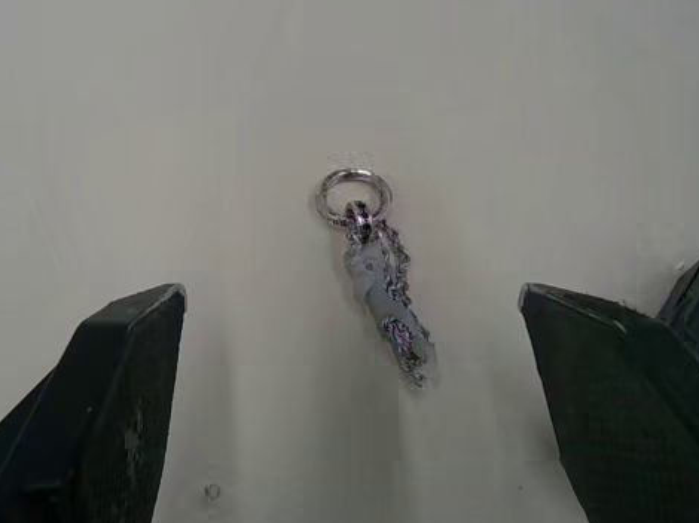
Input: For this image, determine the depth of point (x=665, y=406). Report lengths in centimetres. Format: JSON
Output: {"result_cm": 6.5}
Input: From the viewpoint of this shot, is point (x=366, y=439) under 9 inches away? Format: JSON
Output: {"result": true}
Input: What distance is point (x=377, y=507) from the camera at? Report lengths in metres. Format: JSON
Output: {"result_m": 0.124}
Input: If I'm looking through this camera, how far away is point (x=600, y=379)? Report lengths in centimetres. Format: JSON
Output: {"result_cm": 7.7}
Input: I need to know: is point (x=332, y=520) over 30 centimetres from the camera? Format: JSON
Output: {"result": false}
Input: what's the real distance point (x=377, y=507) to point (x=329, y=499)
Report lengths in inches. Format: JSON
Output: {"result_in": 0.4}
